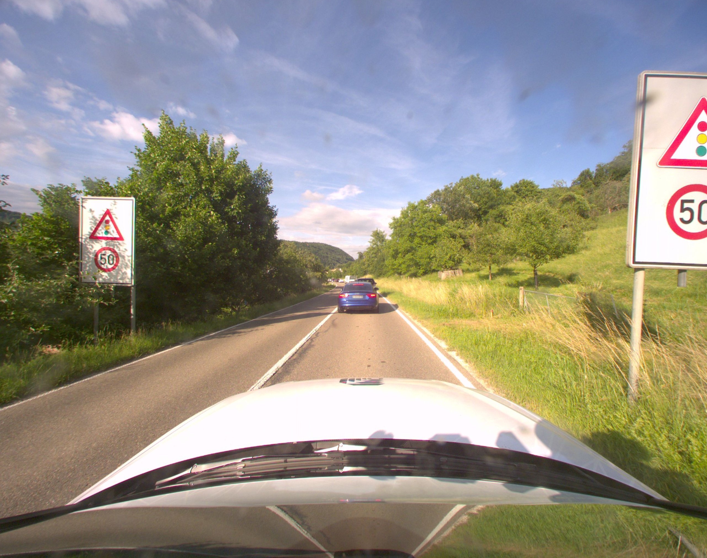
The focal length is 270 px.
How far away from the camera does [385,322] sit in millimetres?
9128

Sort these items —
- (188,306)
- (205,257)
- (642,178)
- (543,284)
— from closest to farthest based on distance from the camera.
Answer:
(642,178) → (205,257) → (188,306) → (543,284)

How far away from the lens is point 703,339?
4.40 metres

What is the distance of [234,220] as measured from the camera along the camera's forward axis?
13.4m

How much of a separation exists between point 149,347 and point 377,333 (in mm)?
5420

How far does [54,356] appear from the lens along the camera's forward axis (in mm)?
4787

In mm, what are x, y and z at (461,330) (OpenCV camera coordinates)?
(2830, 1341, 6951)

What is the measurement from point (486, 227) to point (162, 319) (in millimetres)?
23289

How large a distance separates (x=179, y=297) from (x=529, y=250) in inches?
626

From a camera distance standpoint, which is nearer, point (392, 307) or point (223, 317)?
point (223, 317)

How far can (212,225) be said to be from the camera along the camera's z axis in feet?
35.1

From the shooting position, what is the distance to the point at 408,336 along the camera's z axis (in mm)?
6857

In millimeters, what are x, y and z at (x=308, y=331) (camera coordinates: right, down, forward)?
(-1292, 1487, 7698)

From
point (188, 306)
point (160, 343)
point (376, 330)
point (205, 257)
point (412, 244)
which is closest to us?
point (160, 343)

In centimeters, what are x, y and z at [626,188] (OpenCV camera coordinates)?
(300, -98, 287)

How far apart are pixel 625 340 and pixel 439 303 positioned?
6.84 metres

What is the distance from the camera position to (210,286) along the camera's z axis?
409 inches

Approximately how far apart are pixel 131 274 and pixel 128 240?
771mm

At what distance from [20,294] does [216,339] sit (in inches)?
134

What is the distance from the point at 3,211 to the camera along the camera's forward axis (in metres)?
6.60

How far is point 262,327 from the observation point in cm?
864

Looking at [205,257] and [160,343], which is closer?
[160,343]

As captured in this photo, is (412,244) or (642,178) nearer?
(642,178)
